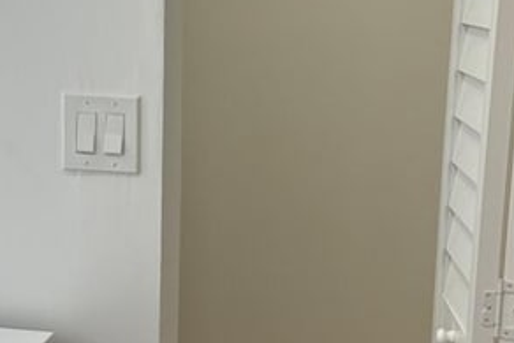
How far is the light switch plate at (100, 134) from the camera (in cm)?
166.2
